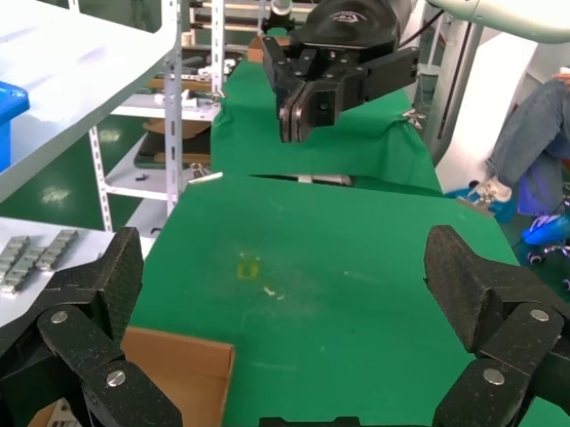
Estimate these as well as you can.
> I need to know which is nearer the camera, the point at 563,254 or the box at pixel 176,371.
box at pixel 176,371
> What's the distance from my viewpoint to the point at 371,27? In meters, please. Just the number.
0.347
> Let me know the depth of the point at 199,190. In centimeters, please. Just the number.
87.0
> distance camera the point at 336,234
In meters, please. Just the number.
0.811
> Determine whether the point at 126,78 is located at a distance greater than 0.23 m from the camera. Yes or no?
yes
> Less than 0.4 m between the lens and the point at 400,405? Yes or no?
no
